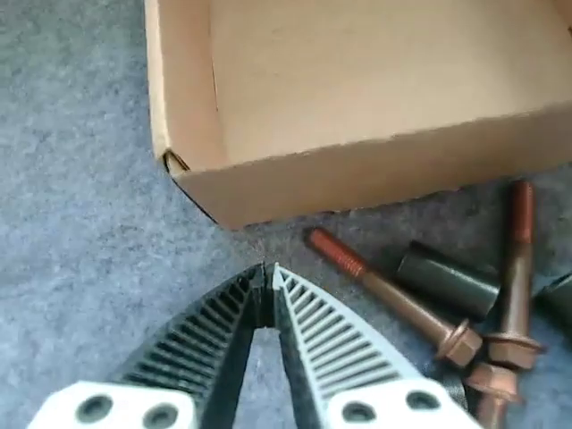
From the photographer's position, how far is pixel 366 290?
152mm

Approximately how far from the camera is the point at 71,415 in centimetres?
6.6

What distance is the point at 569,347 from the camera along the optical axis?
0.469 ft

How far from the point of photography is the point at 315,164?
12.0cm

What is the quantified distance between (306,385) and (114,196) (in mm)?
136

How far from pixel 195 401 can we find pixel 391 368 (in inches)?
1.51

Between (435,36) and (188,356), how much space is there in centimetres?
17.4

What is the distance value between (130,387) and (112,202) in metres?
0.125

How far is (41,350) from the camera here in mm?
162

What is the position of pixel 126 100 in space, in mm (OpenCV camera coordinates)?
(-76, -54, 202)

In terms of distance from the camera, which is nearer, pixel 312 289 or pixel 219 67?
pixel 312 289

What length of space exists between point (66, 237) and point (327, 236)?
0.114m

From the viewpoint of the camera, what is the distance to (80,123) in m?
0.201

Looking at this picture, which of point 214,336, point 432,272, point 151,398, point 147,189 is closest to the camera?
point 151,398

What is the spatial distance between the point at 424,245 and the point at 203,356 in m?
0.093

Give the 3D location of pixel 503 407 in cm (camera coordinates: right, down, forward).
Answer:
(6.7, 6.0, 12.2)

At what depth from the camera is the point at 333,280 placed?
15.8 cm

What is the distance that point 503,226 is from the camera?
155 millimetres

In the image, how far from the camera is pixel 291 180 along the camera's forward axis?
0.128 metres

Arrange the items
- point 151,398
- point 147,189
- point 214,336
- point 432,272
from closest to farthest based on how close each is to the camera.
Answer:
point 151,398, point 214,336, point 432,272, point 147,189

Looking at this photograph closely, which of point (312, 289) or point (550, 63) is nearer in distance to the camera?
point (312, 289)

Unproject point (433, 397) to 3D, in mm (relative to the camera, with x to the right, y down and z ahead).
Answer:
(28, 34, 73)

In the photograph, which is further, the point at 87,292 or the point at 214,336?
the point at 87,292
